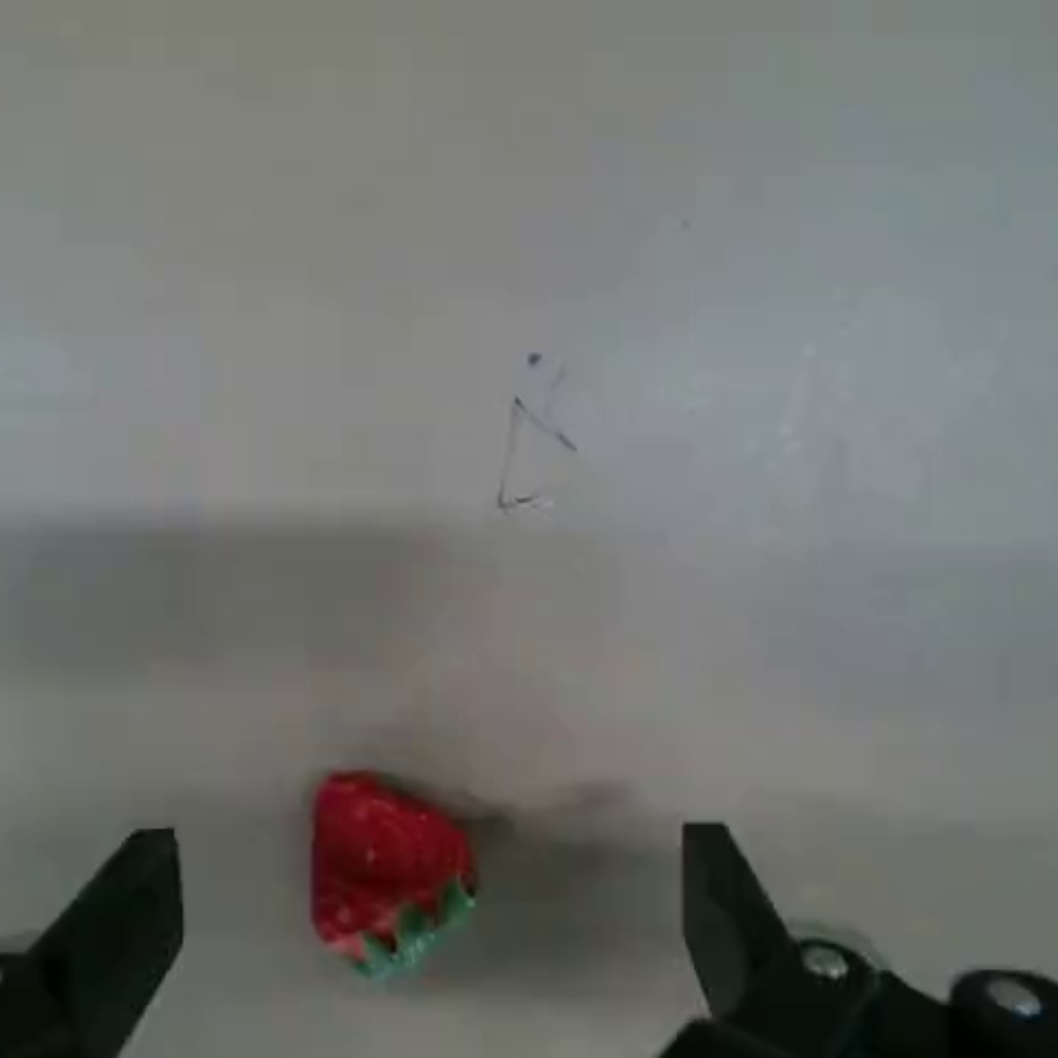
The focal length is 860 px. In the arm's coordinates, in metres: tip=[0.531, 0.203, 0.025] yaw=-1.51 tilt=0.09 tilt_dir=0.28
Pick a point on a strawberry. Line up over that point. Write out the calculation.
Strawberry: at (389, 867)
Spot straight below the gripper: (440, 822)
Error right in the picture ≈ -0.009 m
Error up in the picture ≈ -0.007 m
Picture right, in the arm's axes = (cos(yaw), sin(yaw)) = (cos(-1.51), sin(-1.51)) = (0.061, -0.998)
Picture up, in the arm's axes = (-sin(yaw), cos(yaw)) = (0.998, 0.061)
Move = error right * picture right + error up * picture up = -0.009 * (0.061, -0.998) + (-0.007) * (0.998, 0.061) = (-0.008, 0.009) m
Goal = tip + move = (0.531, 0.203) + (-0.008, 0.009) = (0.523, 0.212) m
Distance to move = sqrt((-0.008)^2 + 0.009^2) = 0.012 m
Lined up before the move (within 0.02 m)? 0.012 < 0.02, so yes
